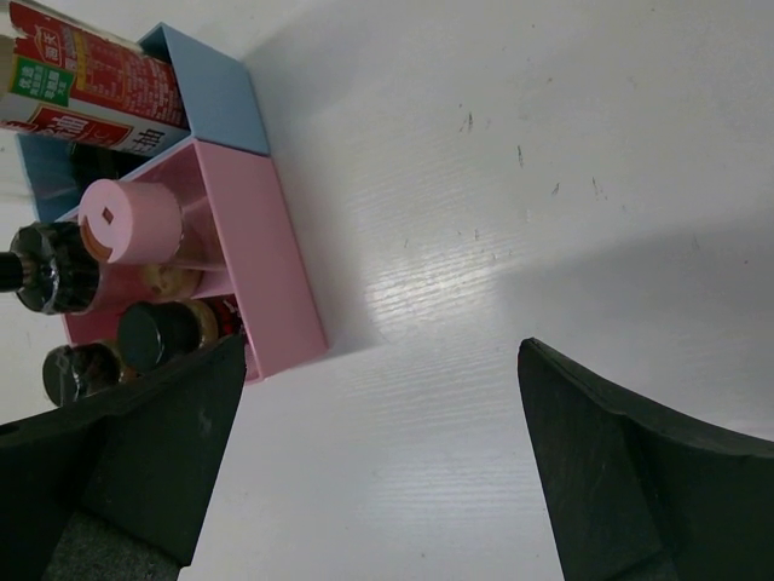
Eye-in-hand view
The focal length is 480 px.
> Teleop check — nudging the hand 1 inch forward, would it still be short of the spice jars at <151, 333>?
yes
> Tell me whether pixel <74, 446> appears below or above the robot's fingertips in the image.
below
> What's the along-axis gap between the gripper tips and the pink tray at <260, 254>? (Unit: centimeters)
12.7 centimeters
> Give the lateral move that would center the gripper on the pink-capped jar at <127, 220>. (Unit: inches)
left: 5.5 inches
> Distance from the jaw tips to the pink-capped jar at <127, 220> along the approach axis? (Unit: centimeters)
10.6 centimeters
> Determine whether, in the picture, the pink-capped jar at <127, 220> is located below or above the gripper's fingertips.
above
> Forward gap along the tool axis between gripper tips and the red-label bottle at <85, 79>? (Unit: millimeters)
148 millimeters
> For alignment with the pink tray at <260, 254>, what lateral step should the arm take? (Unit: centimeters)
left: 8.2 centimeters
